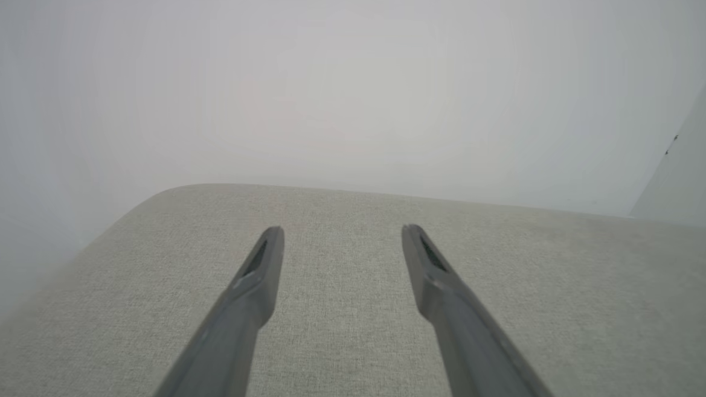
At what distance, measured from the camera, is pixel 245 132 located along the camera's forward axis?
58.4 cm

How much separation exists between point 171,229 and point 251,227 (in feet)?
0.328

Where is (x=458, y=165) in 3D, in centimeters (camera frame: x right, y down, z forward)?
(22.5, -7.3, 64.3)

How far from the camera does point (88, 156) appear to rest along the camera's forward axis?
0.596 metres

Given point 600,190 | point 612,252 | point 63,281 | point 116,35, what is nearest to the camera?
point 63,281

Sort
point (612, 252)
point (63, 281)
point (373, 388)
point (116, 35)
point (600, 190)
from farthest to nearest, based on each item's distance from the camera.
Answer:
1. point (600, 190)
2. point (116, 35)
3. point (612, 252)
4. point (63, 281)
5. point (373, 388)

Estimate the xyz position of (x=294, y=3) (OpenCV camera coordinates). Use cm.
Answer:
(-10.0, -33.2, 48.1)

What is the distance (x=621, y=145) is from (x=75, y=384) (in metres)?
0.930

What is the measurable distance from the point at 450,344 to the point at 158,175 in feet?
2.349

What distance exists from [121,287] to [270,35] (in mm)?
445

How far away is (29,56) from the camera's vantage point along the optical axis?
491mm

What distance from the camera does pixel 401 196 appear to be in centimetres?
47.5

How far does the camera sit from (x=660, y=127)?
62.1cm

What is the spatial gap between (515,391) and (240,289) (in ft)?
0.213

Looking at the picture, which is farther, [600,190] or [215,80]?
[600,190]

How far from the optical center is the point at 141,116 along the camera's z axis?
0.559 meters

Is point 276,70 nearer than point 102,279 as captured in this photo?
No

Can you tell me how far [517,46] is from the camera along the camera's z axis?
1.748ft

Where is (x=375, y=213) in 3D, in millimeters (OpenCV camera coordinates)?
(31, 19, 415)

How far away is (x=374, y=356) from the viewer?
0.750ft

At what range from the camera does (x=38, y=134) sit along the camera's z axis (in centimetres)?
56.7

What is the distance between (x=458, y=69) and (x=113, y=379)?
2.057 ft

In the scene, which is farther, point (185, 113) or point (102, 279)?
point (185, 113)
